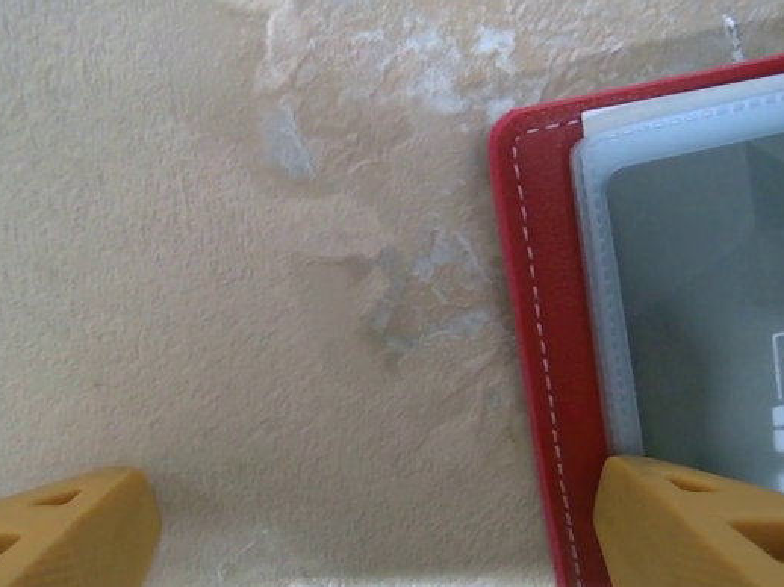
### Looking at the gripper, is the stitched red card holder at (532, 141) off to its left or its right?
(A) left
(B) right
(B)

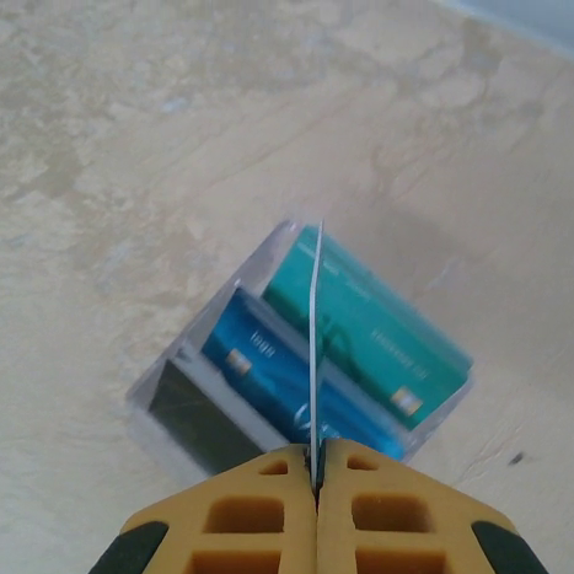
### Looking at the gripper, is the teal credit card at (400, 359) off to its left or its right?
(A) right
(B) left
(A)

